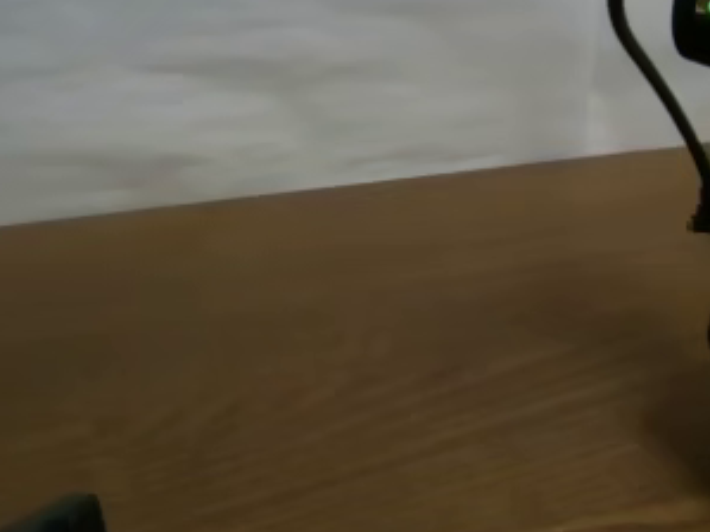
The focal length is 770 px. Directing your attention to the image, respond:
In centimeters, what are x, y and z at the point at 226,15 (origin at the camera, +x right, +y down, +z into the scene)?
(-9.0, -18.2, 57.6)

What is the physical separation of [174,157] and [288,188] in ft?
0.298

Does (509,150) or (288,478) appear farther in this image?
(509,150)

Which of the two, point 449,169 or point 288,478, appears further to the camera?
point 449,169

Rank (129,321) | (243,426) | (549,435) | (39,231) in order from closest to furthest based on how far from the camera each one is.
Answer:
(549,435), (243,426), (129,321), (39,231)

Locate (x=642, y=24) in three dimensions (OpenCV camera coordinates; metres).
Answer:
(0.236, -0.198, 0.603)

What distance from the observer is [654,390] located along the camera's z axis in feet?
1.248

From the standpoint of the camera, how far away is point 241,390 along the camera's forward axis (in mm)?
424

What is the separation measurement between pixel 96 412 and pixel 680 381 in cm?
30.5

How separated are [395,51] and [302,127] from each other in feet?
0.311

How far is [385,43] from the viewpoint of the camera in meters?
0.597

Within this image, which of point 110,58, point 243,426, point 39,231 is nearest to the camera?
point 243,426

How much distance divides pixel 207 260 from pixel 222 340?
0.339ft

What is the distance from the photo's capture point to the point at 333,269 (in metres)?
0.525

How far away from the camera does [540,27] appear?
1.964ft

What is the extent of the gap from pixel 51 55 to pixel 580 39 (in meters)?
0.396

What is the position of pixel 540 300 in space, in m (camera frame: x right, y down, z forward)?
(0.115, 0.021, 0.465)

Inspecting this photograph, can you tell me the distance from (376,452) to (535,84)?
0.374m

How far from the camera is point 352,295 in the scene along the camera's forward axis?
19.48 inches

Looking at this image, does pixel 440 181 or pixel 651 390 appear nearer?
pixel 651 390

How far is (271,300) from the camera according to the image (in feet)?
1.639

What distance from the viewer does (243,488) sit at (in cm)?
36.1

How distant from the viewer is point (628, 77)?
0.623m
